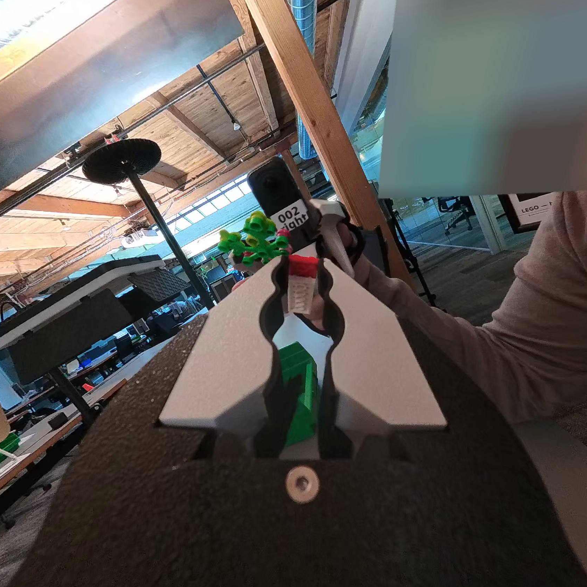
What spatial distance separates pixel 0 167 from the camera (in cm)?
197.9

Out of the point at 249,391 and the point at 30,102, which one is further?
the point at 30,102

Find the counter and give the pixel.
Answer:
(302, 331)

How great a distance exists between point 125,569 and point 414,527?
44 millimetres

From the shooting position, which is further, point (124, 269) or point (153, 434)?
point (124, 269)

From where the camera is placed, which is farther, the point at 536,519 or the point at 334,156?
the point at 334,156

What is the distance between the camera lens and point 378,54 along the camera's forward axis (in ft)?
10.30

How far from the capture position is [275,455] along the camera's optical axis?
49.2 cm

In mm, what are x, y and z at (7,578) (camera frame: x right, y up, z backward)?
(-1861, -1846, -1909)

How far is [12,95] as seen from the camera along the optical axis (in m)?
1.87

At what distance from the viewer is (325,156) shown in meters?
1.69

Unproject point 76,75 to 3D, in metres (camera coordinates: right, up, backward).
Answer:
(-1.408, 1.424, -1.835)

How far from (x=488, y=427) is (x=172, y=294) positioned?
0.59 metres

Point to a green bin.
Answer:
(300, 382)

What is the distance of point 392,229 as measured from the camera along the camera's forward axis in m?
1.98

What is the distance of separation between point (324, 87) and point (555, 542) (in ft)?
6.56

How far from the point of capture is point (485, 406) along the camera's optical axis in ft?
0.22

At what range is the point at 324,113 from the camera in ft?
5.36
